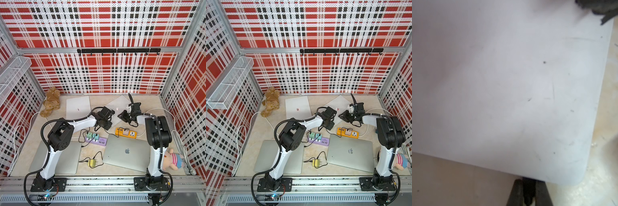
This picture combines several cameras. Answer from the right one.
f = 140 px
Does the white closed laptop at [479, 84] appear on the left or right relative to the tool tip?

left

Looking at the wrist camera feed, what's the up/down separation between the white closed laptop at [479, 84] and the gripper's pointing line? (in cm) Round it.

up by 6

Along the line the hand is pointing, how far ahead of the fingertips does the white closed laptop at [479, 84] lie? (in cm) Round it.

2

